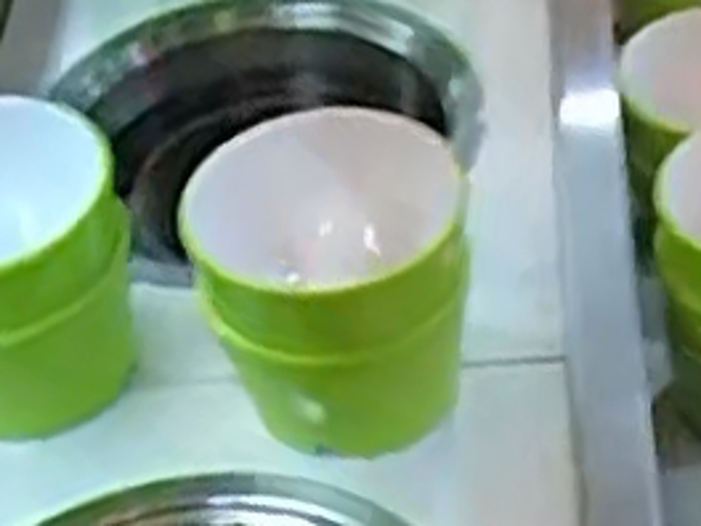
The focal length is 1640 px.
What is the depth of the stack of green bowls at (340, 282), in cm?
67.2
